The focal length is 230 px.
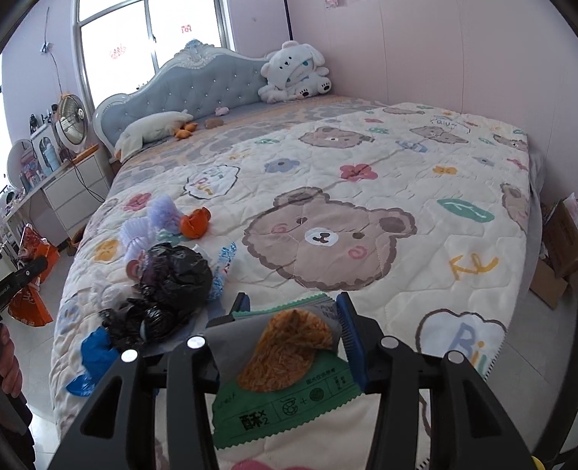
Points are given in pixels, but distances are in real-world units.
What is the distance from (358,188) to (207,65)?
200.1 cm

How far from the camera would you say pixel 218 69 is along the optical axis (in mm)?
1618

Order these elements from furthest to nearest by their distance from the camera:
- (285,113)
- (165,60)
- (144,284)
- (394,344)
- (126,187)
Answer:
(165,60) > (285,113) > (126,187) > (144,284) > (394,344)

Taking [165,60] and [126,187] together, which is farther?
[165,60]

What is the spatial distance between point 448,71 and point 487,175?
1.099 m

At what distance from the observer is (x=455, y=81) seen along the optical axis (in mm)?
894

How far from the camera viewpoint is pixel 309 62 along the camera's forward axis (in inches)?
63.89

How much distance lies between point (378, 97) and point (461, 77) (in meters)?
0.732

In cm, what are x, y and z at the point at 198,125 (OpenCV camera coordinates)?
(-64.9, -78.2, 145.1)

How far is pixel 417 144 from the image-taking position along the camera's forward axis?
1.904ft

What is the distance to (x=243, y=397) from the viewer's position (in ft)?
0.254

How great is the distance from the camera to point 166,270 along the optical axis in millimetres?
207

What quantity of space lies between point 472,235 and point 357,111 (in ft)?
3.670

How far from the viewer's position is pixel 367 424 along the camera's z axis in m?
0.130

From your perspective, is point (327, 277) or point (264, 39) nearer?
point (327, 277)

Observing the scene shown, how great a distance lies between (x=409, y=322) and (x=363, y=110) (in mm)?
1318

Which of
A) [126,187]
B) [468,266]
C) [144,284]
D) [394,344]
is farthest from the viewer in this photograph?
[126,187]

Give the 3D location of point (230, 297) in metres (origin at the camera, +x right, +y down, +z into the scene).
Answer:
(-0.065, 0.069, 0.245)

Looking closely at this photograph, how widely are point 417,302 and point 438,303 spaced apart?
0.025 m

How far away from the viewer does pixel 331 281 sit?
247 millimetres

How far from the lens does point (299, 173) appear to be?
47.8 cm

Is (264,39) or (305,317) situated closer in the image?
(305,317)

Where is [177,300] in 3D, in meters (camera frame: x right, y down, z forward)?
(-0.107, 0.062, 0.199)
